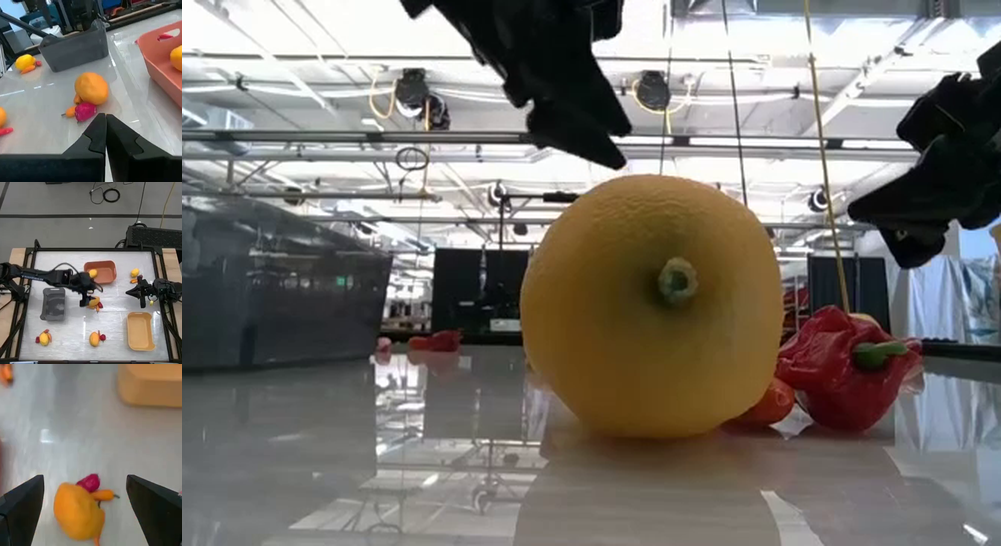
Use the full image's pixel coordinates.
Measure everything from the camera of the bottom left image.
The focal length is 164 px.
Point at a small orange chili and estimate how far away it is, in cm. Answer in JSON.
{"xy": [104, 495], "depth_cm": 24.0}
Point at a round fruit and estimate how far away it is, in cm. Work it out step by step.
Position in the image: (78, 511)
Edges: (58, 487), (94, 537)
Span in the image = sqrt((94 - 58)^2 + (537 - 487)^2) = 62 px
Real span: about 7.6 cm
Distance = focal length * real span / span in the image = 164 * 7.6 / 62 = 20.1 cm
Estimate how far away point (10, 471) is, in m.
0.261
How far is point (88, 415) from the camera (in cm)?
30.8
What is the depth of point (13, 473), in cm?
26.0
